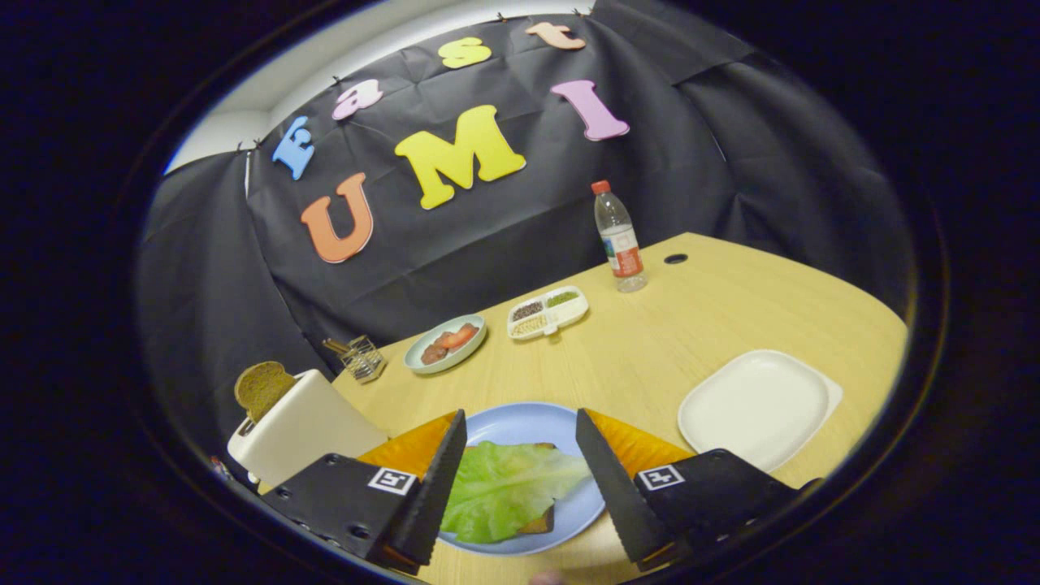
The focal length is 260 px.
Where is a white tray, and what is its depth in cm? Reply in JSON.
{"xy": [565, 314], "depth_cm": 48.1}
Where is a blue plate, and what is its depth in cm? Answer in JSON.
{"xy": [517, 423], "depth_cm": 25.7}
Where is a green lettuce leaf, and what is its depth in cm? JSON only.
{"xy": [514, 476], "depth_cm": 17.2}
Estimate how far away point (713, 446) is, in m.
0.132
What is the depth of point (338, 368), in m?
0.825
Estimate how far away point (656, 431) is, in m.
0.187
